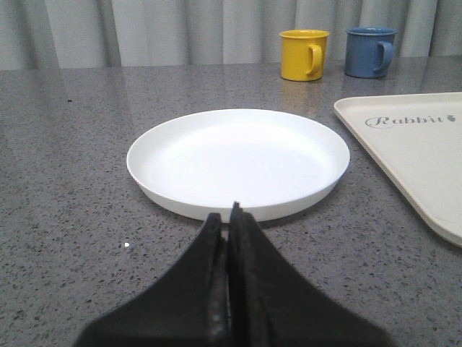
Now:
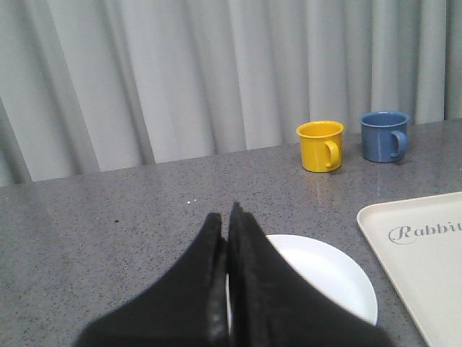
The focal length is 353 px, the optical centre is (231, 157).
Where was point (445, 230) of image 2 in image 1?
[425, 121]
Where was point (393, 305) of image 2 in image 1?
[364, 168]
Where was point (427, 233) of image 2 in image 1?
[406, 122]
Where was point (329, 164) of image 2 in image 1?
[310, 70]
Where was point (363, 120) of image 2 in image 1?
[350, 31]
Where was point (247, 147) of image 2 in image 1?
[224, 61]
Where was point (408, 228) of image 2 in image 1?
[386, 118]
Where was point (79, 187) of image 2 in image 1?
[33, 78]
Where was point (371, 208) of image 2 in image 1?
[349, 100]
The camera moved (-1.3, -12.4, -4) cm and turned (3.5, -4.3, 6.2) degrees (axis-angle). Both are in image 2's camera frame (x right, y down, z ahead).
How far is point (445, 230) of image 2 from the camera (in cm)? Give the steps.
Same point in image 1: (425, 121)
Lens distortion: small
Corrected for the turn = (425, 121) rotated by (-3.5, 4.3, -6.2) degrees = (455, 119)
Shift in y = 119 - 230 = -111 px
Pixels from centre = 119 - 157 = -38 px
Depth = (focal length * move down - pixels from centre * move ahead) / shift = (353 * (-12.4) - (-38) * (-4)) / (-111) = (-4377.2 - 152) / (-111) = -4529.2 / (-111) = 40.8 cm
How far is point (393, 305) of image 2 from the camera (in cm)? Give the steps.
Same point in image 1: (364, 168)
Lens distortion: small
Corrected for the turn = (364, 168) rotated by (-3.5, 4.3, -6.2) degrees = (397, 174)
Shift in y = 174 - 305 = -131 px
Pixels from centre = 174 - 157 = 17 px
Depth = (focal length * move down - pixels from centre * move ahead) / shift = (353 * (-12.4) - 17 * (-4)) / (-131) = (-4377.2 - (-68)) / (-131) = -4309.2 / (-131) = 32.9 cm
